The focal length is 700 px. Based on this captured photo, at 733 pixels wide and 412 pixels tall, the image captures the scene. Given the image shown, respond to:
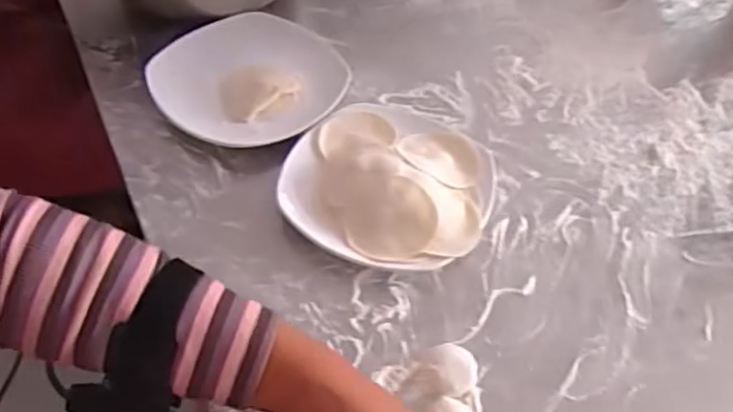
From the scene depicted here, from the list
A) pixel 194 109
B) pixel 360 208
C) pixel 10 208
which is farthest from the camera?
pixel 194 109

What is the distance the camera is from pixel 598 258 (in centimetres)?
59.4

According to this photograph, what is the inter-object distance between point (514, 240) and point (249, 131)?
262 mm

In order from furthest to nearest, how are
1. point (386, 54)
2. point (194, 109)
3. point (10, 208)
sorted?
1. point (386, 54)
2. point (194, 109)
3. point (10, 208)

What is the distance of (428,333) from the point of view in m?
0.539

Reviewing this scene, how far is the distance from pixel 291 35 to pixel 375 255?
0.961 ft

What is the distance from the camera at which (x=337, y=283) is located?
56.6 cm

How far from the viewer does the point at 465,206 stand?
1.970 feet

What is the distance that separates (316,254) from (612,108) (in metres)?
0.356

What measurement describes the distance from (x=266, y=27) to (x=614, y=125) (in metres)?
0.376

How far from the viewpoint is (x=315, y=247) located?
580 mm

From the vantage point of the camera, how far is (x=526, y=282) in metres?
0.574

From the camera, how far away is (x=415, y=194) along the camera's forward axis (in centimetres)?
58.0

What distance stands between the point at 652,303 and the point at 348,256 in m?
0.252

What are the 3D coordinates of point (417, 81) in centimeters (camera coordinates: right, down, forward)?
(5.2, -12.8, 71.6)

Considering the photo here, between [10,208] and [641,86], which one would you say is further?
[641,86]

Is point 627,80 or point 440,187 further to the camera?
point 627,80

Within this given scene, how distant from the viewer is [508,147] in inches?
26.61

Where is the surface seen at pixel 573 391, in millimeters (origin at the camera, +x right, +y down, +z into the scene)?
(153, 136, 512)

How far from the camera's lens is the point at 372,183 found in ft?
1.930

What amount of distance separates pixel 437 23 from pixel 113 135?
1.217 ft

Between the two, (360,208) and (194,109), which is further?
(194,109)

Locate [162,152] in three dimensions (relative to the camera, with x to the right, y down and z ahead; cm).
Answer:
(-18.9, -5.0, 64.7)
